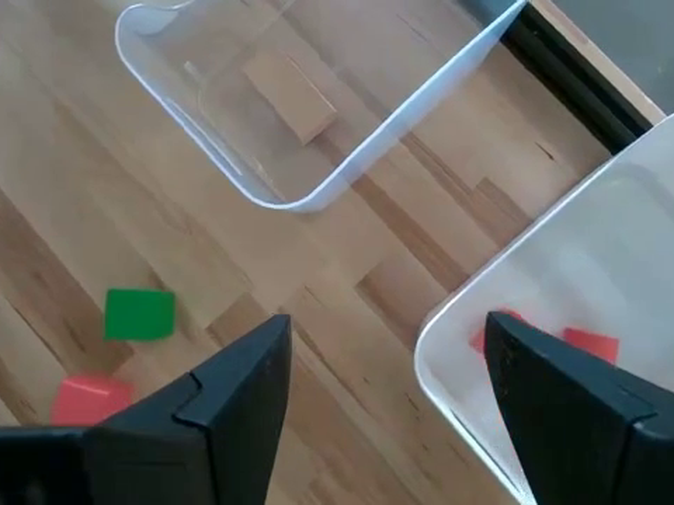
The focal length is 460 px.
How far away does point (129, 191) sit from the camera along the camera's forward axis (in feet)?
1.02

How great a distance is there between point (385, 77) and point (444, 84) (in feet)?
0.17

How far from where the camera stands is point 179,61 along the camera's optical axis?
0.32m

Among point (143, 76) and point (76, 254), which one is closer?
point (143, 76)

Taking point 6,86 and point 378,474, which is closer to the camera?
point 378,474

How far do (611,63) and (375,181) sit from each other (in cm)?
17.2

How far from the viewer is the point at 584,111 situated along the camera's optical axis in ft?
0.94

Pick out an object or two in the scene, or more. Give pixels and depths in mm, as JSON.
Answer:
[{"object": "tan block", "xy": [292, 93], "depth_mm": 292}]

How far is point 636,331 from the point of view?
0.916 ft

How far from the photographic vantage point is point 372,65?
30.6 centimetres

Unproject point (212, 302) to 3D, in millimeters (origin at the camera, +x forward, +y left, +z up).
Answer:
(301, 81, -33)

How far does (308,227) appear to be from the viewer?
0.30 metres

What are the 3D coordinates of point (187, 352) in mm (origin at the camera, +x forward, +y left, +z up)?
(299, 97, -65)

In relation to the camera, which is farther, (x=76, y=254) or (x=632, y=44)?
(x=632, y=44)

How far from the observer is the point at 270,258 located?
0.30 m

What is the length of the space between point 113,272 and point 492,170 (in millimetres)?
260

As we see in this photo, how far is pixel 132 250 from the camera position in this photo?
30.7 cm

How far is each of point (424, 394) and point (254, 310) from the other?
0.399 feet
